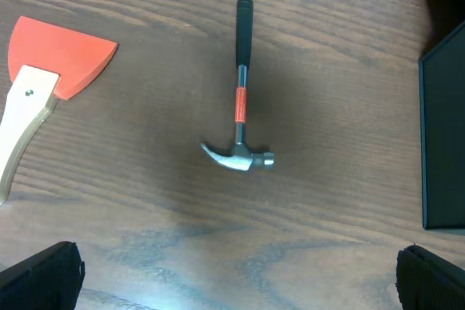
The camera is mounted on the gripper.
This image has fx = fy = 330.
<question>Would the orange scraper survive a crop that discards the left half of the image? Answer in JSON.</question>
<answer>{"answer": "no"}</answer>
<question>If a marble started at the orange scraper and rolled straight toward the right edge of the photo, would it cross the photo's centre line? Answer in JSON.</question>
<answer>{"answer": "yes"}</answer>
